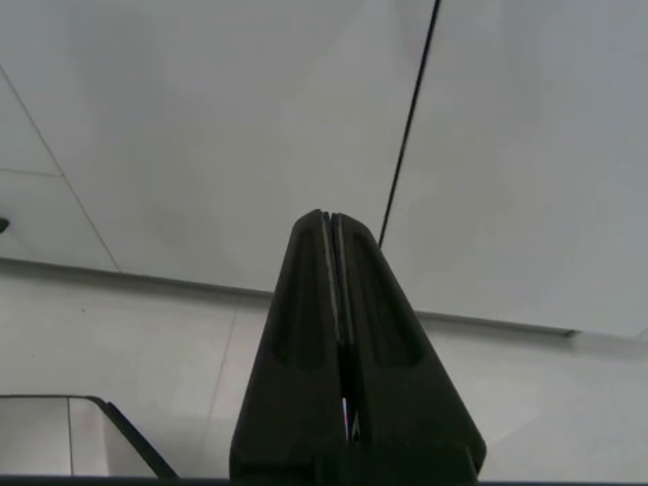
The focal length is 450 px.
Operator: From the camera, how far is the surface at <418, 50>?
Robot: I'd estimate 37.2 cm.
Operator: From the camera, how far is the surface at <128, 303>?
Robot: I'd estimate 78.2 cm.
Operator: From the camera, how far is the surface at <211, 223>?
Robot: I'd estimate 58.3 cm.
Operator: From the camera, how far is the surface at <223, 39>?
Robot: I'd estimate 37.2 cm.
Operator: From the camera, how far is the surface at <234, 230>?
Robot: I'd estimate 59.1 cm.
